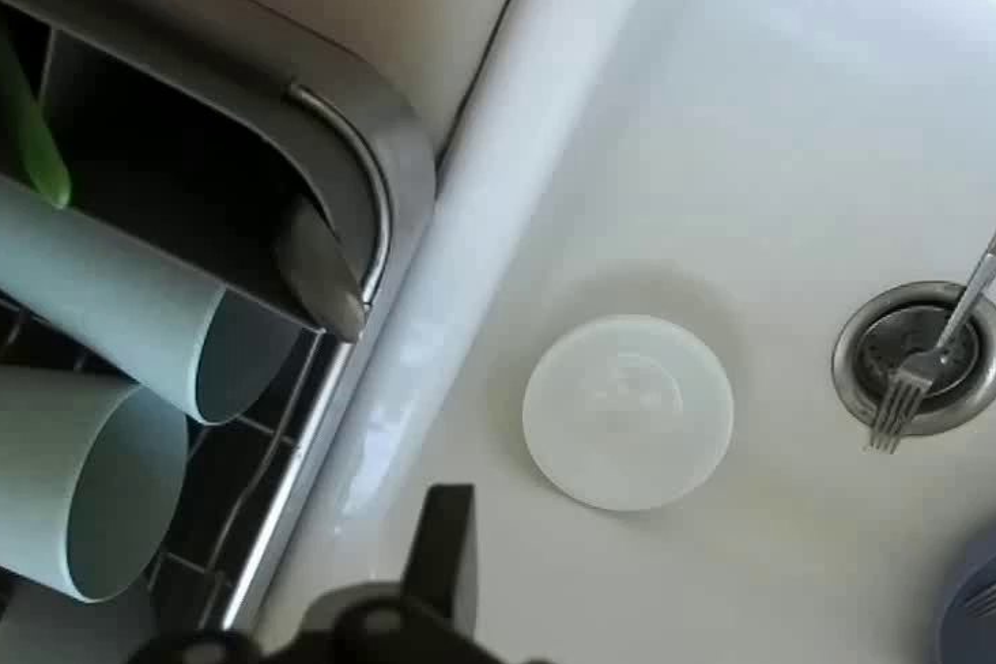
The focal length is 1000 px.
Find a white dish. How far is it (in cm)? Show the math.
Pixel: (627, 412)
Edges: (521, 413), (734, 413)
Span in the image = 734 − 521 = 213 px
Physical span ≈ 13.8 cm
Distance = focal length × physical span / span in the image = 1000 × 13.8 / 213 = 64.8 cm
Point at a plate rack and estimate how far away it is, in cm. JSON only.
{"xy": [268, 59], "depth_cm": 32.3}
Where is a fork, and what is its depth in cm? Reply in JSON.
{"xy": [961, 305], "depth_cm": 64.0}
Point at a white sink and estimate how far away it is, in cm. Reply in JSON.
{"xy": [769, 225], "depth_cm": 62.7}
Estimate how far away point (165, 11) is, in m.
0.313
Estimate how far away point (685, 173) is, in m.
0.615
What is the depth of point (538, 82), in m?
0.410
